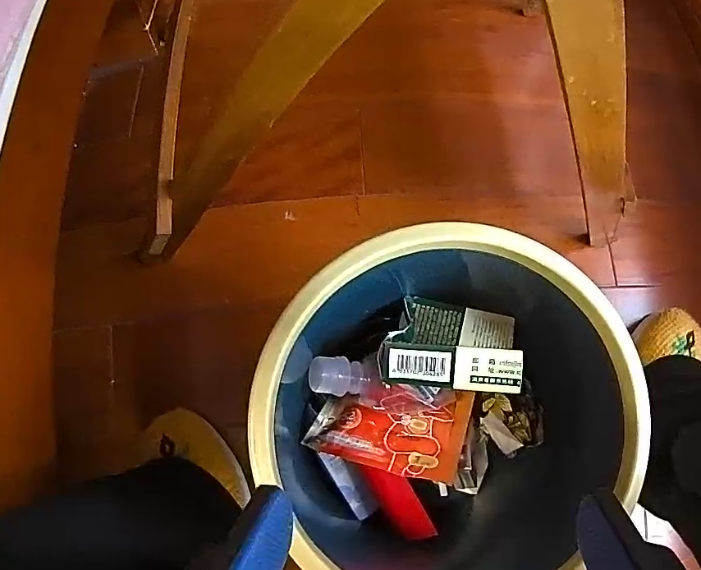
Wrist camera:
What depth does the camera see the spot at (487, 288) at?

approximately 0.351 metres

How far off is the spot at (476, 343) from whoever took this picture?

approximately 0.365 metres

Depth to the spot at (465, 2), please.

approximately 0.672 metres

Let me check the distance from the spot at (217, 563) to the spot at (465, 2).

approximately 0.790 metres

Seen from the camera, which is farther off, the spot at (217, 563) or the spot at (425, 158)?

the spot at (425, 158)

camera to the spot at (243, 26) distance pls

approximately 0.636 metres

